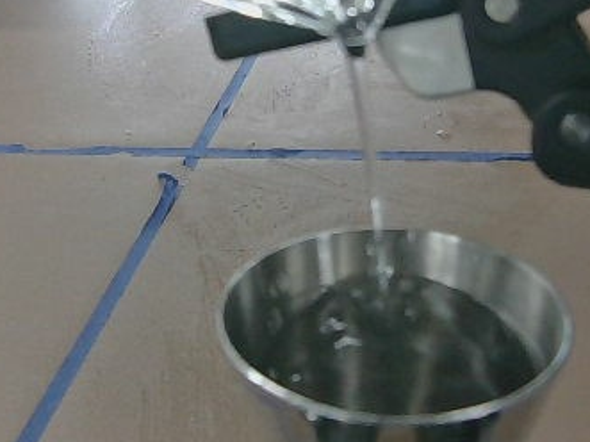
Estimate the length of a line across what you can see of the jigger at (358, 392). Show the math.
Physical size: about 5.9 cm
Edge pixels: (255, 392), (544, 392)
Apparent size = 544 - 255 = 289 px
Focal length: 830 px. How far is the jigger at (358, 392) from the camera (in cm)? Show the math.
Depth = focal length * physical size / apparent size = 830 * 5.9 / 289 = 16.9 cm
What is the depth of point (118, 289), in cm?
44.9
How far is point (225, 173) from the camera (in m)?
0.537
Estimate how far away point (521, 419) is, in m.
0.169
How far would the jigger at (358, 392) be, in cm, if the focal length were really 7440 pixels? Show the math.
Depth = focal length * physical size / apparent size = 7440 * 5.9 / 289 = 151.9 cm
